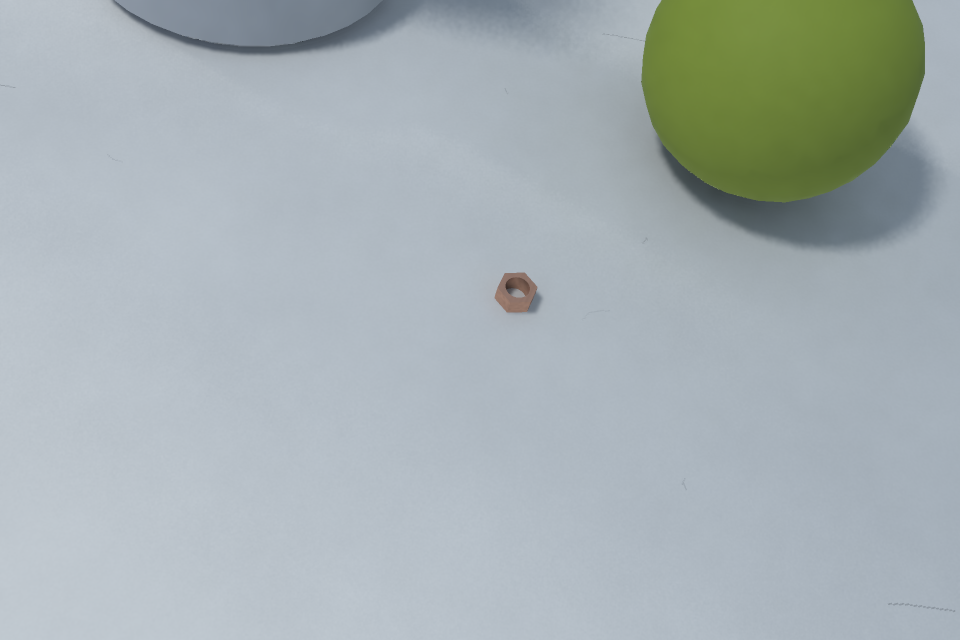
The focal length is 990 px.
Figure out whether the point at <882, 126> or the point at <397, 568> is nearer the camera.
The point at <397, 568> and the point at <882, 126> differ in depth, and the closer of them is the point at <397, 568>.
depth from camera for the nut located at <518, 284>
In centimetres, please.
The nut located at <518, 284> lies at roughly 26.7 centimetres from the camera.
please estimate depth for the point at <297, 19>
In centimetres, please.
Looking through the camera, the point at <297, 19> is about 29.5 centimetres away.
Depth of the point at <679, 88> from the viewer in centimetres?
The scene depth at the point at <679, 88> is 26.5 centimetres.
So how far away from us is the point at <689, 94> in this picture in centimetres?
The distance between the lens and the point at <689, 94> is 26.3 centimetres.
How far away does the point at <843, 585> sit from the point where this was shot in centimetres?
The camera sees the point at <843, 585> at a depth of 23.6 centimetres.
